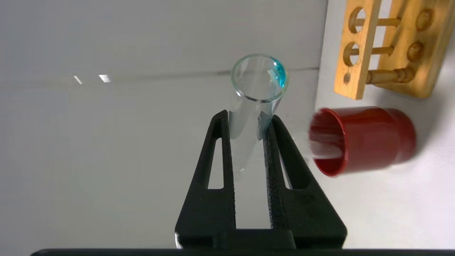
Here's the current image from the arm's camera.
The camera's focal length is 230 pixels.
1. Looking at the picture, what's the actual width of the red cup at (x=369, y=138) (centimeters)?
Approx. 7.2 cm
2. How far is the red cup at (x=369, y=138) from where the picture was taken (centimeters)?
Approx. 24.2 cm
